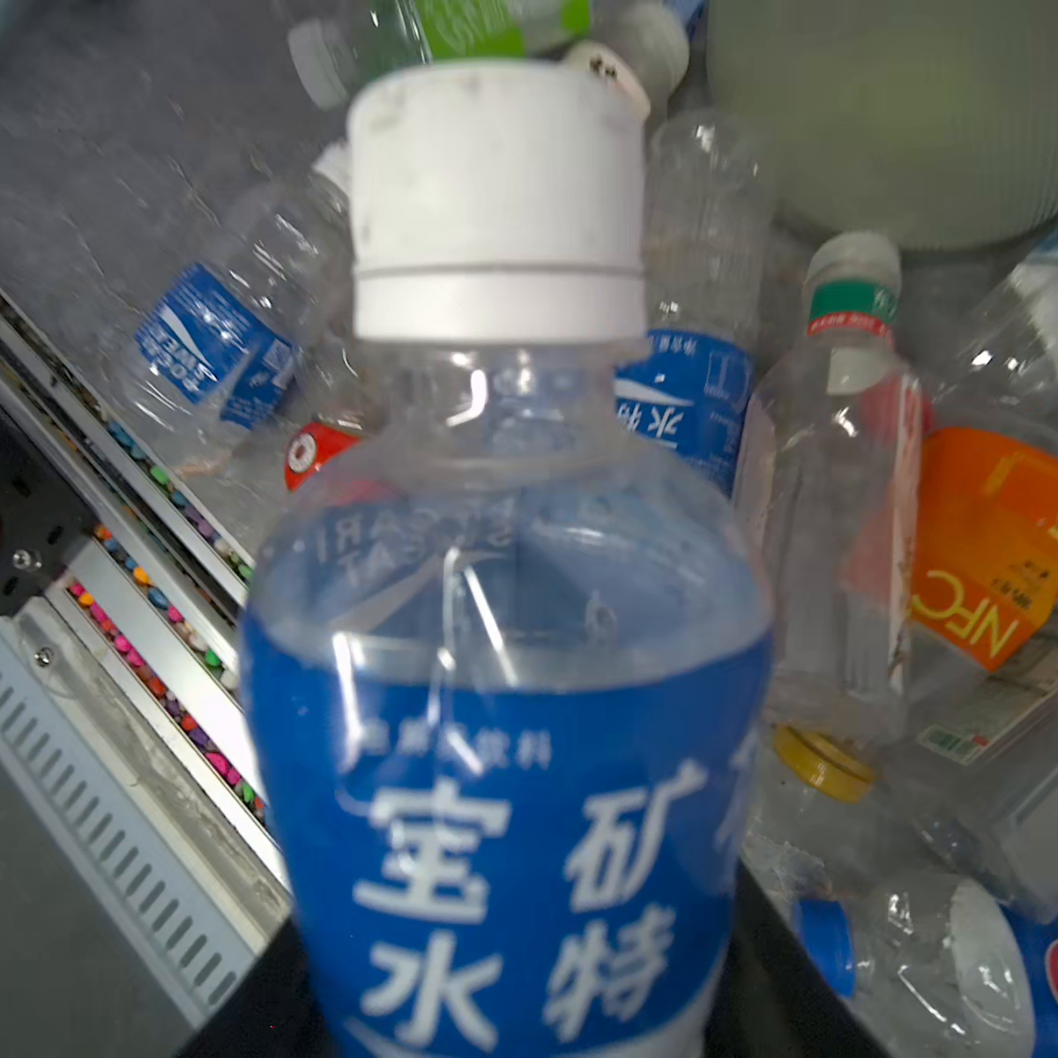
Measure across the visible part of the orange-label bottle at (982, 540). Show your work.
Real size: about 7.8 cm
Edges: (948, 640), (1018, 441)
Size in the image = sqrt((1018 - 948)^2 + (640 - 441)^2) = 211 px
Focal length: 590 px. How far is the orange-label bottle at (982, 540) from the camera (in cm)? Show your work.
Depth = focal length * real size / size in the image = 590 * 7.8 / 211 = 21.8 cm
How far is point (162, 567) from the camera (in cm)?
32.9
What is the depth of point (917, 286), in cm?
29.4
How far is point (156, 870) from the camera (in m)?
0.303
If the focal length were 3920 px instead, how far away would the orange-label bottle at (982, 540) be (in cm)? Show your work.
Depth = focal length * real size / size in the image = 3920 * 7.8 / 211 = 144.9 cm
